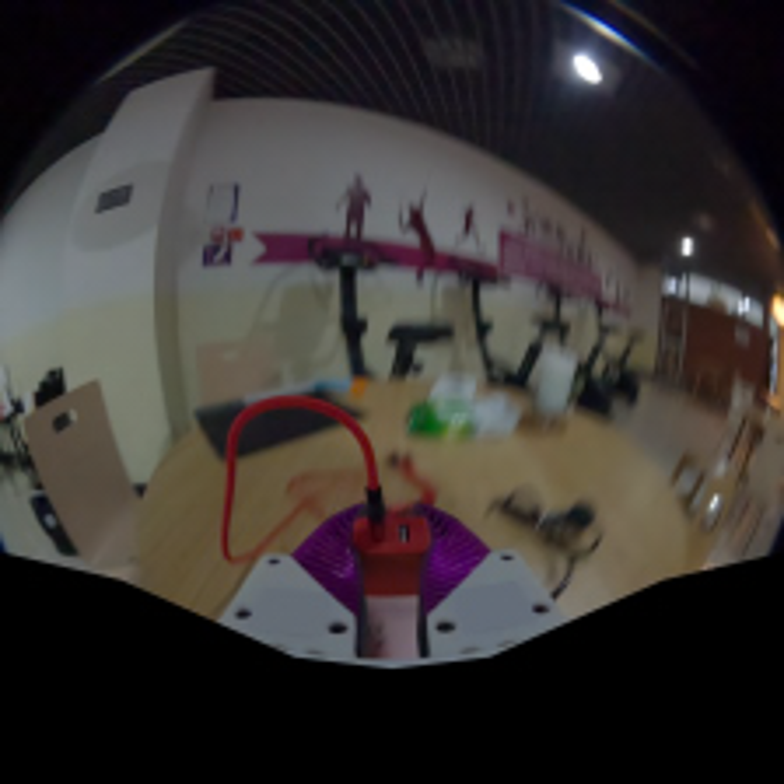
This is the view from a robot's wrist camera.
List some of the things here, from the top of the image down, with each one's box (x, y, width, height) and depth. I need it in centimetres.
1. white bottle: [536, 346, 42, 70]; 55.5 cm
2. black laptop: [196, 392, 164, 66]; 53.8 cm
3. green plastic package: [406, 399, 70, 42]; 55.1 cm

